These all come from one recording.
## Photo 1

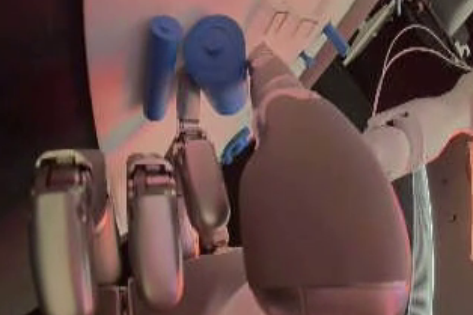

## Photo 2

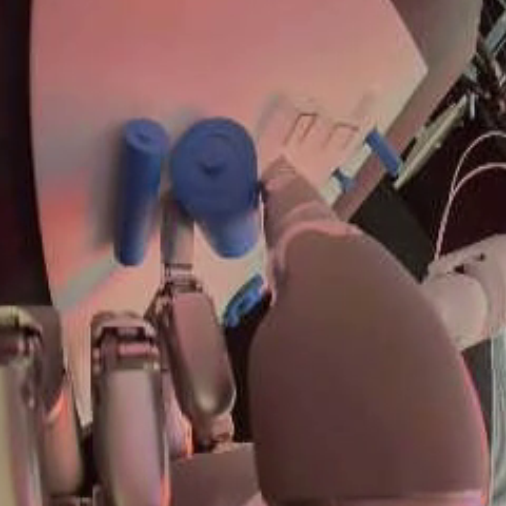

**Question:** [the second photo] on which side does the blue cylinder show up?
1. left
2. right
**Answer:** 1

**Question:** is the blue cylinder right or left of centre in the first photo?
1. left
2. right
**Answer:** 1

